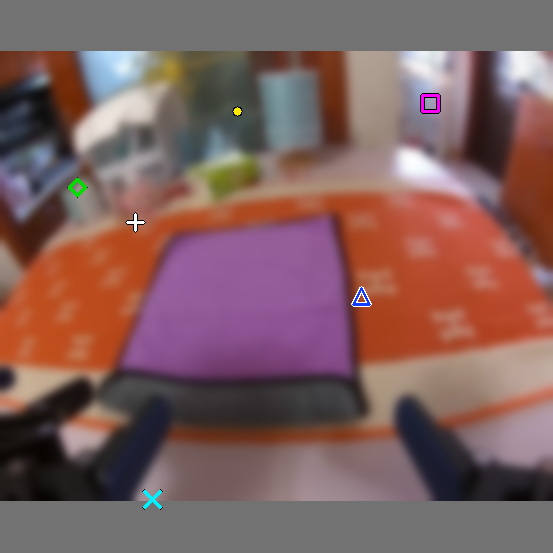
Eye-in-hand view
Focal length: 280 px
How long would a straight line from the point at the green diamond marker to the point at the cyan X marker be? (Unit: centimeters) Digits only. 74.3
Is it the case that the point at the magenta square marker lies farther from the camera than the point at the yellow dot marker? Yes
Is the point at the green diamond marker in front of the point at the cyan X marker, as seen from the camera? No
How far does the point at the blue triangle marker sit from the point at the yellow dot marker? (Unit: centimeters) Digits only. 73.3
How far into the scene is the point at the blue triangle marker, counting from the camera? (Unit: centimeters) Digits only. 34.7
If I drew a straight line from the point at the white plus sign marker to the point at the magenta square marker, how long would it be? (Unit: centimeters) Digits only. 351.7
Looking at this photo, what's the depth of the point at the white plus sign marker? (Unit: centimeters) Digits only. 60.3
